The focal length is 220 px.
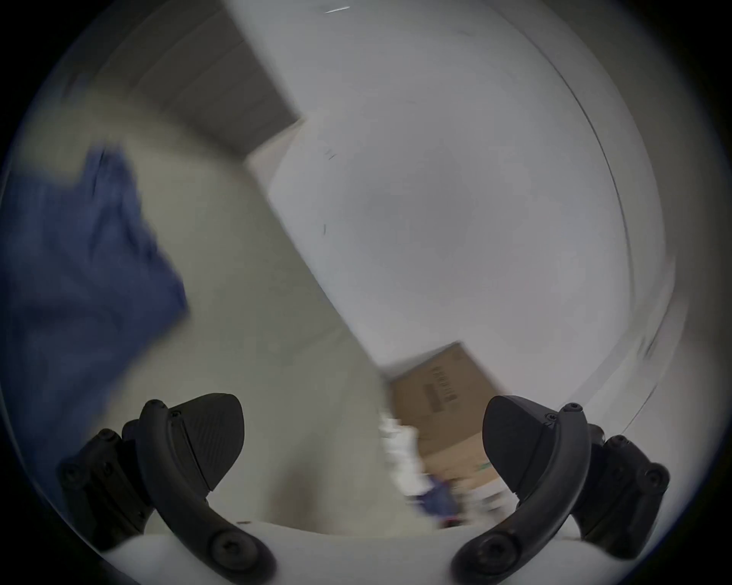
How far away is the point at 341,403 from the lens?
58.5 centimetres

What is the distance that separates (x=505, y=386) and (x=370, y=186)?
5.180ft

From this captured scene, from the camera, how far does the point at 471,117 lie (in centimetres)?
88.0

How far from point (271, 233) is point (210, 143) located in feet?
1.62

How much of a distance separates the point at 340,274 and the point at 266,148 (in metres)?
0.82

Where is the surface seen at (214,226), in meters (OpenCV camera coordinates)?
(-0.392, -0.174, 0.455)

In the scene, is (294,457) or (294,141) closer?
(294,457)

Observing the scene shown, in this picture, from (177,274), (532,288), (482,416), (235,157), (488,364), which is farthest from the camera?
(488,364)

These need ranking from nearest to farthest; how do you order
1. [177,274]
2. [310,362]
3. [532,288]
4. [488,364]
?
[177,274]
[310,362]
[532,288]
[488,364]

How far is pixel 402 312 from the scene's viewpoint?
1.15m

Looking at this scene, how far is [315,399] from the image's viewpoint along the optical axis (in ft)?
1.60

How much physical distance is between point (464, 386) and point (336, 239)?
0.95 meters

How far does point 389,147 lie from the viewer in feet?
3.12

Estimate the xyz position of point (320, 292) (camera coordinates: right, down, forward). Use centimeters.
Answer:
(-21.9, -0.4, 101.9)

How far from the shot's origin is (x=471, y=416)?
2.310ft

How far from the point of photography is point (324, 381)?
584mm

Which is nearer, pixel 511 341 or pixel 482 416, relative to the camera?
pixel 482 416

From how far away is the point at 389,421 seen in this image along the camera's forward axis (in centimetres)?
78.1

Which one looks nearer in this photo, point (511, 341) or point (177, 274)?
point (177, 274)

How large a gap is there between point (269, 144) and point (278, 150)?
5.9cm

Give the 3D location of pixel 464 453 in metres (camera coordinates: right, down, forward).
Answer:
(0.383, 0.620, 0.631)

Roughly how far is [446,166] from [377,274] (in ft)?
2.27

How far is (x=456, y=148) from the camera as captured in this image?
938 mm
